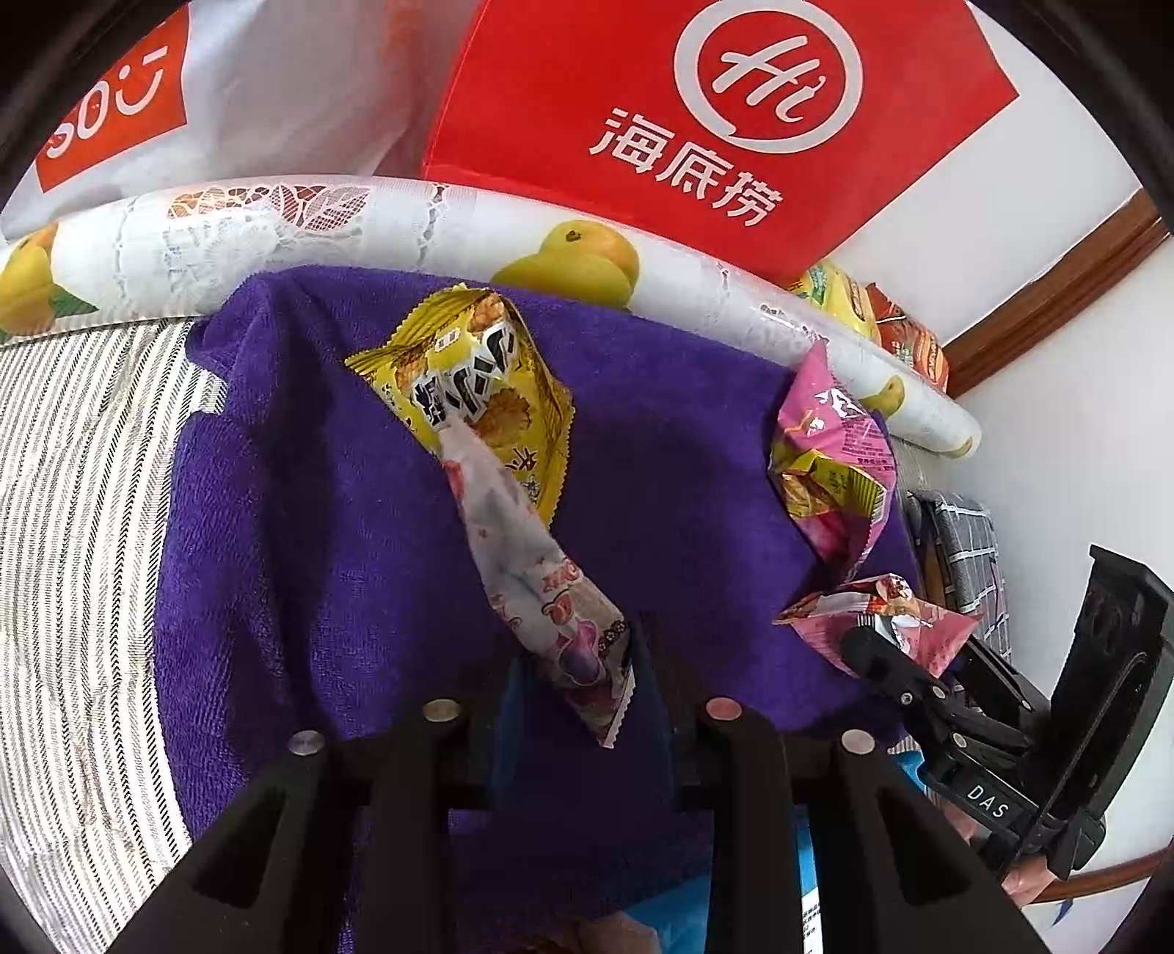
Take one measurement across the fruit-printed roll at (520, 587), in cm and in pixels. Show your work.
True size ≈ 2.0 cm
Edge pixels: (494, 609), (564, 553)
Size in pixels = √((564 - 494)² + (609 - 553)²) = 90 px
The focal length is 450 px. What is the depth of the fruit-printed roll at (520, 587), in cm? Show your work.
Distance = focal length × true size / size in pixels = 450 × 2.0 / 90 = 10.0 cm
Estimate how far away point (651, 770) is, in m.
0.144
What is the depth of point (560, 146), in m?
0.144
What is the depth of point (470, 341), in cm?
10.8
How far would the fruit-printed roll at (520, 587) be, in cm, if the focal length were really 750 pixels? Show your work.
Distance = focal length × true size / size in pixels = 750 × 2.0 / 90 = 16.7 cm
